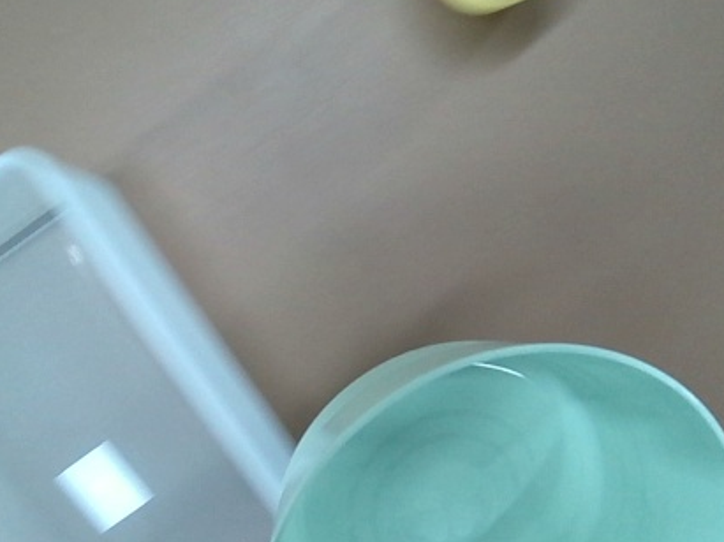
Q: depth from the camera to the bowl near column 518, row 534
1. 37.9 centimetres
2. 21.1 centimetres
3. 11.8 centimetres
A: 2
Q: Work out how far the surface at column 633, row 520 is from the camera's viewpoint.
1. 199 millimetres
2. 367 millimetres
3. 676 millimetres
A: 1
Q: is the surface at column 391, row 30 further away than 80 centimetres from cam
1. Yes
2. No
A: 2
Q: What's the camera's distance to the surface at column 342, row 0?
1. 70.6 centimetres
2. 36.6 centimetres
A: 2
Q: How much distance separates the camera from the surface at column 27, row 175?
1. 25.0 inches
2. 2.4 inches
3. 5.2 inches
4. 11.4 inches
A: 4
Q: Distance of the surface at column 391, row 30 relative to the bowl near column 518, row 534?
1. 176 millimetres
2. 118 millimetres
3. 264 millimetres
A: 3
